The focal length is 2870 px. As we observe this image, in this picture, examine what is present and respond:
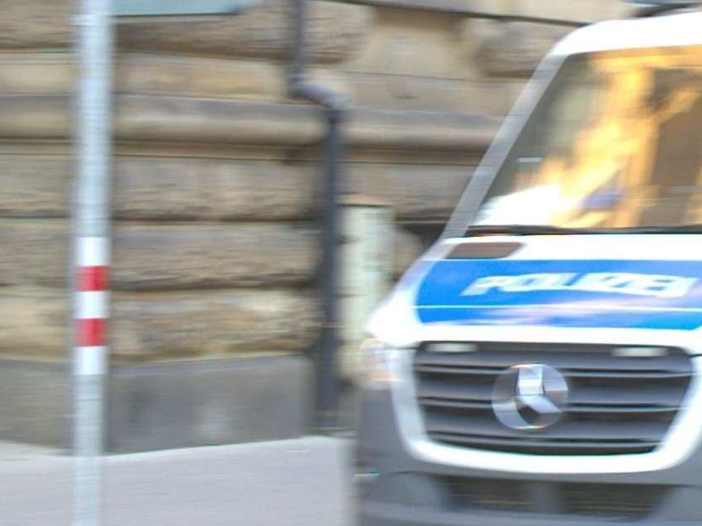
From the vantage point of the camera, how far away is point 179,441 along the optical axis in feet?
52.8

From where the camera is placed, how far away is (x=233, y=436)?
16.5m

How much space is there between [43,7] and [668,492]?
8.28m

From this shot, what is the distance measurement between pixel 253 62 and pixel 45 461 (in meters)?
2.83

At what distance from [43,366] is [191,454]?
1.00m

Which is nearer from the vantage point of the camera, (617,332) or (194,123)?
(617,332)

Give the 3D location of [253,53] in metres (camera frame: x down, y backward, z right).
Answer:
(-1.22, -16.77, -0.57)

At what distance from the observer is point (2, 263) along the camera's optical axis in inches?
649

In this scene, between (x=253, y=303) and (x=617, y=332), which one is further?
(x=253, y=303)

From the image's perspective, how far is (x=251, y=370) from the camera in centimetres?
1662

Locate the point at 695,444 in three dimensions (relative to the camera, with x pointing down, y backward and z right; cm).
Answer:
(56, -884, 106)

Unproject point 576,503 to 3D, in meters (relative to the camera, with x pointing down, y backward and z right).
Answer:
(0.75, -9.05, 0.71)

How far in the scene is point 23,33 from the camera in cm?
1653

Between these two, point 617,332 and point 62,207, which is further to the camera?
point 62,207

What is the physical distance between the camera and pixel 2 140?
1657 centimetres

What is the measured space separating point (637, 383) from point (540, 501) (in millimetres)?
540

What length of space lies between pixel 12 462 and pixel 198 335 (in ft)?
4.70

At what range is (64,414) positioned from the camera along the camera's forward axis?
53.2 ft

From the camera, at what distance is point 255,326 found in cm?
1663

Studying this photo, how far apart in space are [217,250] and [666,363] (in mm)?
7646

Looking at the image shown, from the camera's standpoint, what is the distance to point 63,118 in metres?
16.2
